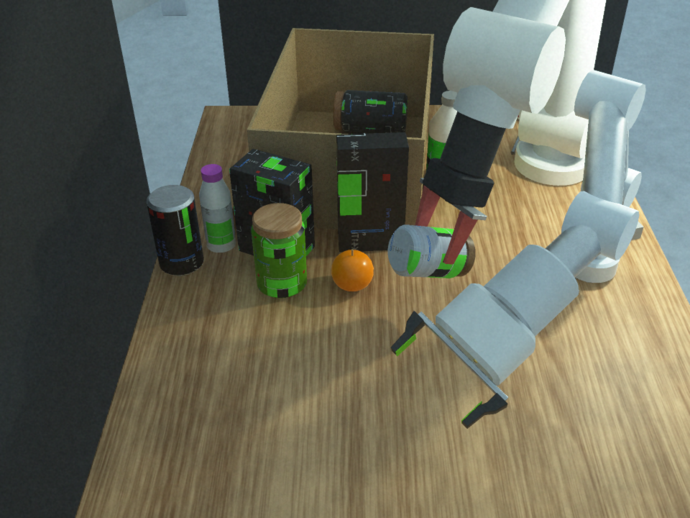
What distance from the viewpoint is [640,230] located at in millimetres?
1192

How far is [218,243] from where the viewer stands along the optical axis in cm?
117.1

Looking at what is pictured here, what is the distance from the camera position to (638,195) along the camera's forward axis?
275.4 cm

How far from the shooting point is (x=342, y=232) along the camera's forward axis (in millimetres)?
1156

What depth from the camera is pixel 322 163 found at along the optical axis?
115.3 centimetres

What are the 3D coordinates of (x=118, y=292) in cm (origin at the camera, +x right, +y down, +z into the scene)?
(-43.1, 6.4, 147.6)

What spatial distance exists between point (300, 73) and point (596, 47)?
55.1cm

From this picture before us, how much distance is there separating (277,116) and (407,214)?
30.3 cm

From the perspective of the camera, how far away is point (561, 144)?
127.8cm

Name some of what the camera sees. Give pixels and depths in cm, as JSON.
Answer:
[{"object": "bottle", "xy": [216, 210], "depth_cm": 113.3}]

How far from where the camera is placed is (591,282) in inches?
43.91

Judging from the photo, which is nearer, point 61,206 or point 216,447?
point 216,447

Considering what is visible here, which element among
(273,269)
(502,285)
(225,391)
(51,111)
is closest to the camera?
(502,285)

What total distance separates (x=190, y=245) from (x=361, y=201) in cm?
25.5

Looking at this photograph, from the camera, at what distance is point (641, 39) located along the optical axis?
380.8 cm

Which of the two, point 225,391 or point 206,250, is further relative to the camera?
point 206,250

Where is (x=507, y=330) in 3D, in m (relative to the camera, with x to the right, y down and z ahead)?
(0.161, 0.071, 0.766)

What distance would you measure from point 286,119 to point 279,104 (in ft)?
0.228
